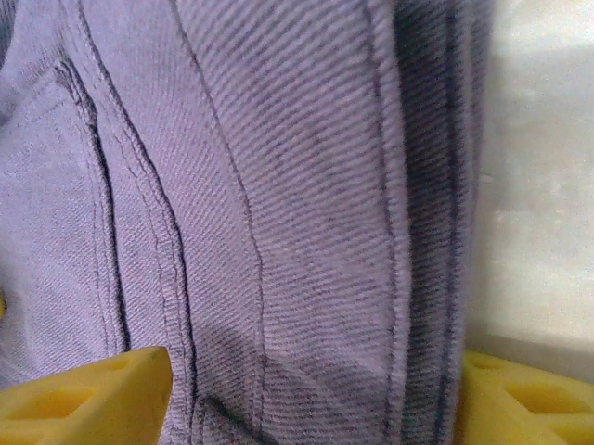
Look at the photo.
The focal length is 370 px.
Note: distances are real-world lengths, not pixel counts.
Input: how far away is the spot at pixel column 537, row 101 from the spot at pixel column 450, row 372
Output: Around 58 mm.
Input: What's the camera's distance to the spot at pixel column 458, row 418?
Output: Depth: 77 mm.
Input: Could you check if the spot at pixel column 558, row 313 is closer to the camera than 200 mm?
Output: Yes.
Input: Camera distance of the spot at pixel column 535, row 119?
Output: I'd estimate 76 mm.
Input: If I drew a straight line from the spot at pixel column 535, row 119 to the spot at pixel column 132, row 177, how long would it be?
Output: It's about 101 mm.
